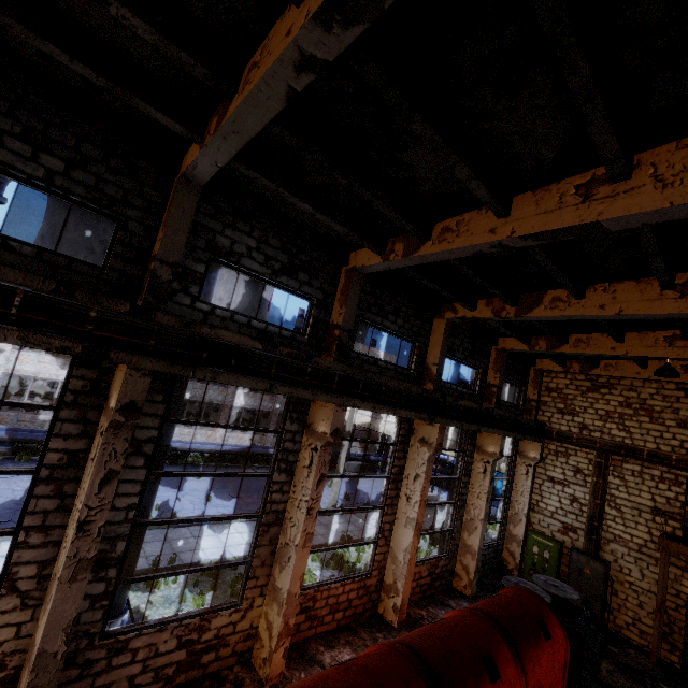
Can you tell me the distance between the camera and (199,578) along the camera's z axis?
1172 centimetres

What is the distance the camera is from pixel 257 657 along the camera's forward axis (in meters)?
8.21

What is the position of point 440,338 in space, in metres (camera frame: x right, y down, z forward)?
(3.38, -0.21, 12.07)

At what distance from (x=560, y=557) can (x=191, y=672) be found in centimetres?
1518

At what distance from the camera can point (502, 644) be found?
7922mm

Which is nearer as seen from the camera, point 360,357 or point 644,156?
point 644,156

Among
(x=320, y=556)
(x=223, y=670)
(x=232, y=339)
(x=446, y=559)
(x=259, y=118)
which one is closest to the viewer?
(x=259, y=118)

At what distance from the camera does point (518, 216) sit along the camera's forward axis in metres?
6.06

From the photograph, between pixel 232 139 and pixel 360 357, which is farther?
pixel 360 357

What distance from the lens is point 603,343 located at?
483 inches

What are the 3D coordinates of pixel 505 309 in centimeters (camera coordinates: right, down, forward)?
(496, -107, 1055)

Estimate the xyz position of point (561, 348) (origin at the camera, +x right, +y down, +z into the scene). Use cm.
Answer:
(837, 19, 1323)

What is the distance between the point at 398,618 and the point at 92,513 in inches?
377

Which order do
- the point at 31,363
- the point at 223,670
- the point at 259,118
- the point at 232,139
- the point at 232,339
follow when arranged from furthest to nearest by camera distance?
1. the point at 31,363
2. the point at 223,670
3. the point at 232,339
4. the point at 232,139
5. the point at 259,118

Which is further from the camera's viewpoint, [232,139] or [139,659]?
[139,659]

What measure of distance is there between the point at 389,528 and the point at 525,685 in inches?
187

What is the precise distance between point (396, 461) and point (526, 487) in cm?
938

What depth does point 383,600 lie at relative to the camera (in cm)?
1114

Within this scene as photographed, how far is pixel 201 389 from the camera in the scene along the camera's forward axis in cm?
2633

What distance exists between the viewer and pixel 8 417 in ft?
64.2

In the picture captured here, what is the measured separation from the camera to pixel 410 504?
11.3 metres

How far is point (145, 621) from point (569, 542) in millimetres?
16644

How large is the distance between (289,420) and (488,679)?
6784mm
